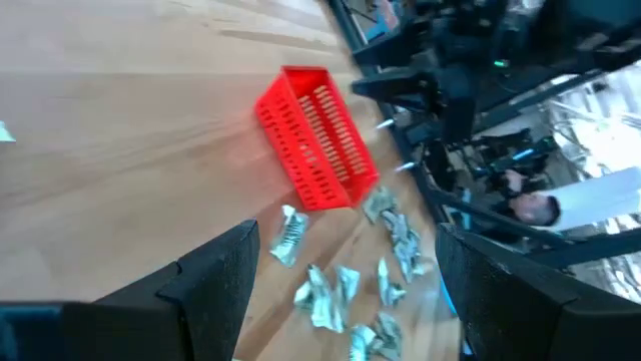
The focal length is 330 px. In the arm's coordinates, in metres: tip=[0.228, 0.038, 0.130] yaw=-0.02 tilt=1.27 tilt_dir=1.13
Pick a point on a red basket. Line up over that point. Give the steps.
Red basket: pixel (316, 155)
Going straight down, the gripper lands at: (130, 322)
Error right in the picture ≈ 0.091 m
Error up in the picture ≈ 0.170 m
Picture right, in the arm's axes = (cos(yaw), sin(yaw)) = (cos(-0.02), sin(-0.02)) = (1.000, -0.020)
Picture up, in the arm's axes = (-sin(yaw), cos(yaw)) = (0.020, 1.000)
Move = error right · picture right + error up · picture up = 0.091 · (1.000, -0.020) + 0.170 · (0.020, 1.000) = (0.094, 0.168) m
New position = tip + move = (0.228, 0.038) + (0.094, 0.168) = (0.322, 0.206) m
Length of the move = √(0.094² + 0.168²) = 0.193 m
Lined up to begin with (within 0.02 m)? 0.193 ≥ 0.02, so no
